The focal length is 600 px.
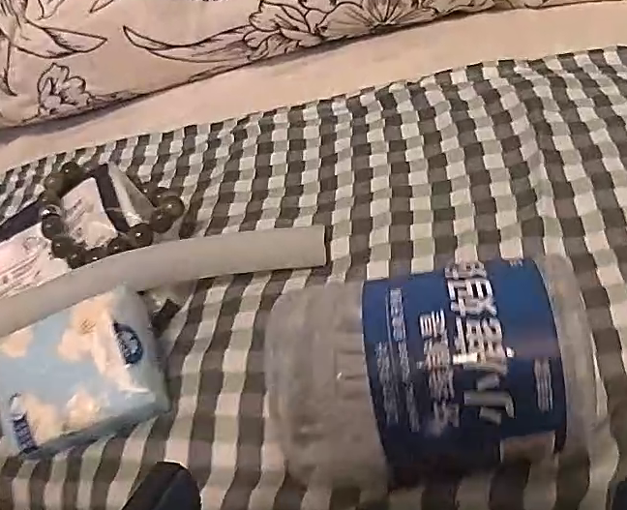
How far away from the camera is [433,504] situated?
14.8 cm

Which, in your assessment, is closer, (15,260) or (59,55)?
(15,260)

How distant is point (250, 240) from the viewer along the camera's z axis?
24.8cm

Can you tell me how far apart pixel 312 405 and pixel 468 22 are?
34.4 centimetres

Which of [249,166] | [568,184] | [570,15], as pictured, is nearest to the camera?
[568,184]

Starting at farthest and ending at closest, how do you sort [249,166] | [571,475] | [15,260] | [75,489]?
[249,166]
[15,260]
[75,489]
[571,475]

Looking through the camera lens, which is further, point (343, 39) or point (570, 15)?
point (343, 39)

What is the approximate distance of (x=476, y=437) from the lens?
142mm

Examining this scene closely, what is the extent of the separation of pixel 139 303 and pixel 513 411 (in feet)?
0.494

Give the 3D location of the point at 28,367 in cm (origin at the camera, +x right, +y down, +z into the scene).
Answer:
(-11.5, 4.2, 21.7)

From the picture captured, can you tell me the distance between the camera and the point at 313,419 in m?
0.156

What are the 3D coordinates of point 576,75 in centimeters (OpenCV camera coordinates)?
(13.8, -10.1, 29.1)

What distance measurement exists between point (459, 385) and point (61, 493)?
0.526ft

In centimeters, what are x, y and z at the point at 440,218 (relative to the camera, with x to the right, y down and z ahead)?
(5.5, -1.6, 25.4)

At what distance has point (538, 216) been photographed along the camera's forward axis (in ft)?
0.772

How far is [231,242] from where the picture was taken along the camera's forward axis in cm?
24.7

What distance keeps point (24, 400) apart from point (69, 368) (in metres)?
0.024

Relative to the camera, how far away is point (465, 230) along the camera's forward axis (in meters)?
0.244

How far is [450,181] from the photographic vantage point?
27.0 centimetres

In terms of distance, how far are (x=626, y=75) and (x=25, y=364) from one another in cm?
32.3

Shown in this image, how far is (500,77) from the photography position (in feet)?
1.012

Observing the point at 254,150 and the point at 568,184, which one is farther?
the point at 254,150

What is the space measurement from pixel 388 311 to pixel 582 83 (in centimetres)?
20.7
